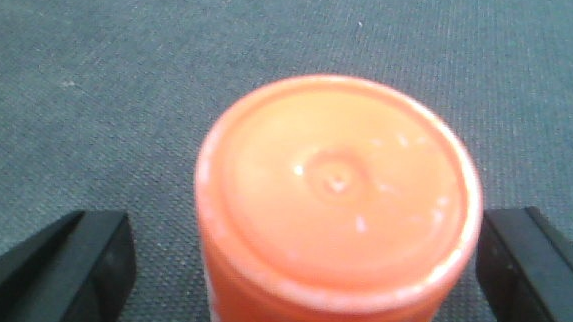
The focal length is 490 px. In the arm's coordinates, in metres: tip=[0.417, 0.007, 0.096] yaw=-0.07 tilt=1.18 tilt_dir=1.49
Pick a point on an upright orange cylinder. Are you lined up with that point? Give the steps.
Upright orange cylinder: pixel (338, 192)
Going straight down, the gripper lands at: (305, 223)
Error right in the image: about 0.002 m
Error up in the image: about -0.021 m, after correcting for the viewing angle (in raw pixels, the point is above the landing spot)
Image right, in the arm's axes = (cos(yaw), sin(yaw)) = (cos(-0.07), sin(-0.07)) = (0.998, -0.070)
Image up, in the arm's axes = (-sin(yaw), cos(yaw)) = (0.070, 0.998)
Move = error right * image right + error up * image up = 0.002 * (0.998, -0.070) + (-0.021) * (0.070, 0.998) = (0.001, -0.021) m
Goal = tip + move = (0.417, 0.007) + (0.001, -0.021) = (0.418, -0.014) m
Distance to move = sqrt(0.001^2 + (-0.021)^2) = 0.021 m
Lined up (within 0.02 m)? 0.021 >= 0.02, so no
